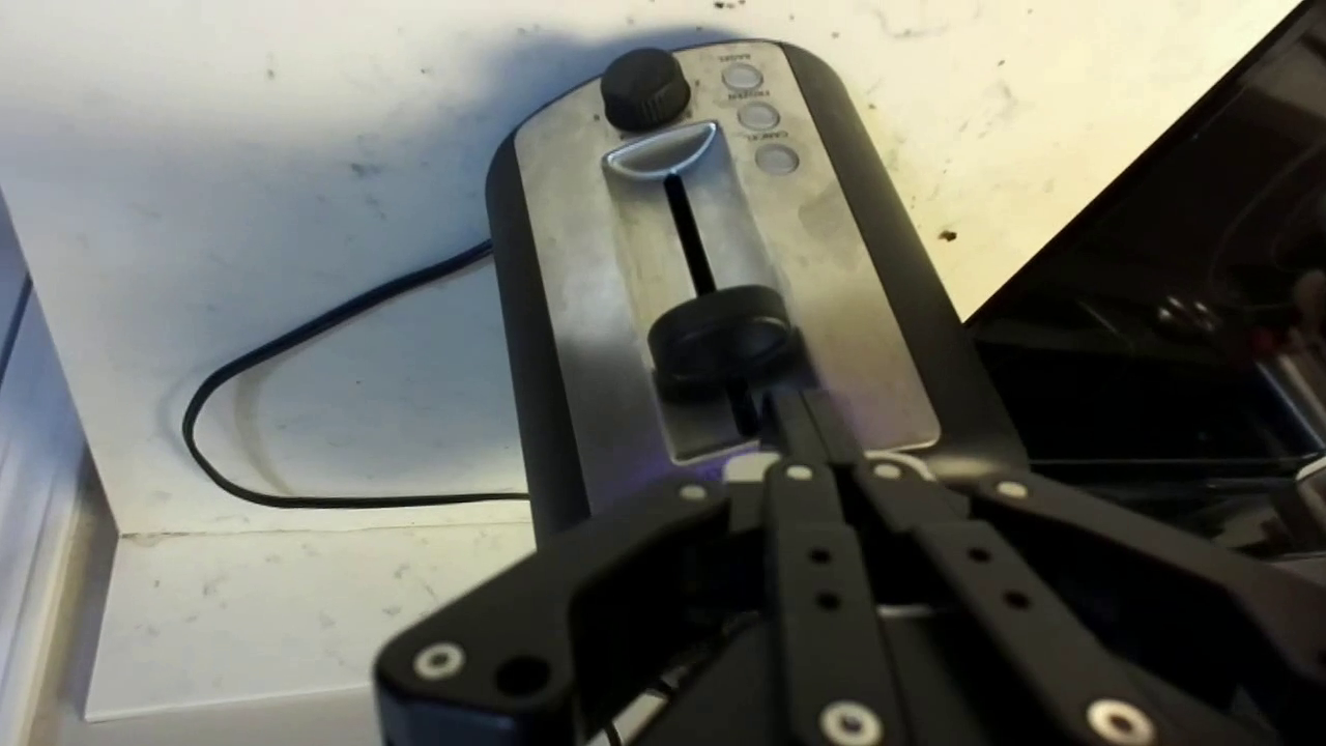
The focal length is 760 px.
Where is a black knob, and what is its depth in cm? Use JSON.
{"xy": [721, 337], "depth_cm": 18.9}
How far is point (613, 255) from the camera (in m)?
0.22
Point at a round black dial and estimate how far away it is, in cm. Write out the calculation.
Position in the image: (643, 89)
Edge pixels: (604, 107), (683, 73)
Size in the image = √((683 - 604)² + (107 - 73)²) = 86 px
Actual size ≈ 2.6 cm
Distance = focal length × actual size / size in the image = 760 × 2.6 / 86 = 23.0 cm
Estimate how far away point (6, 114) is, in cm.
25.2
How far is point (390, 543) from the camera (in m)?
0.55
